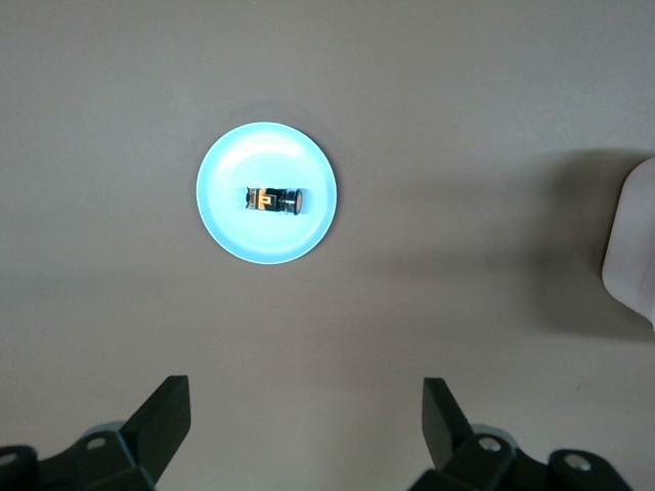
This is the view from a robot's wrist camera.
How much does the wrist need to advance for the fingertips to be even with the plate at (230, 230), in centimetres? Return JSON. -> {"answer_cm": 38.8}
